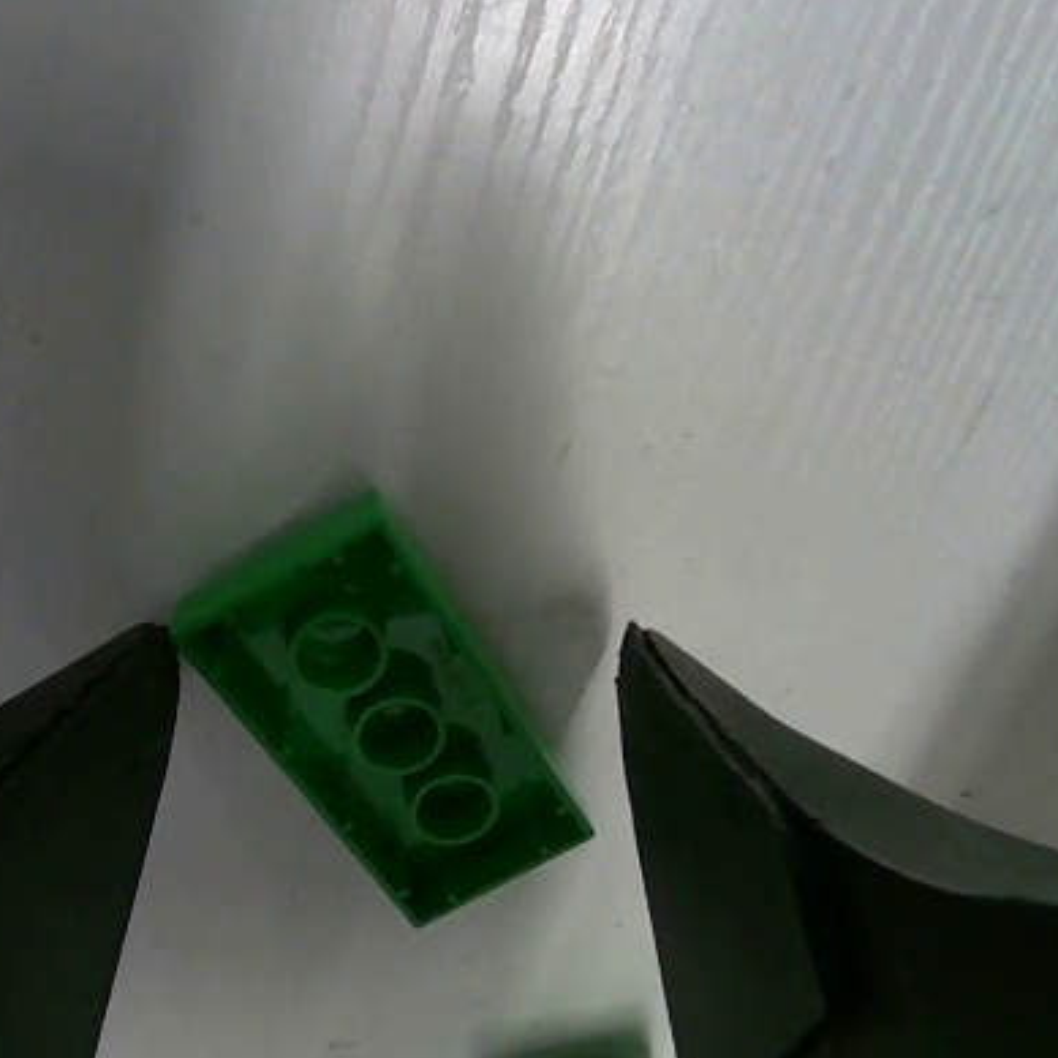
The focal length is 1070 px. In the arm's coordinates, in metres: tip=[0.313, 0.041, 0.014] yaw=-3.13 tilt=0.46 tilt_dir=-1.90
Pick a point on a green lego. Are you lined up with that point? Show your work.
Green lego: at (382, 773)
Spot straight below the gripper: (393, 648)
Offset right in the picture ≈ -0.002 m
Offset up in the picture ≈ -0.018 m
Picture right, in the arm's axes = (cos(yaw), sin(yaw)) = (cos(-3.13), sin(-3.13)) = (-1.000, -0.012)
Picture up, in the arm's axes = (-sin(yaw), cos(yaw)) = (0.012, -1.000)
Move = offset right × picture right + offset up × picture up = -0.002 × (-1.000, -0.012) + (-0.018) × (0.012, -1.000) = (0.002, 0.018) m
New position = tip + move = (0.313, 0.041) + (0.002, 0.018) = (0.315, 0.059) m
Distance to move = √(0.002² + 0.018²) = 0.018 m
Lined up (within 0.02 m)? 0.018 < 0.02, so yes
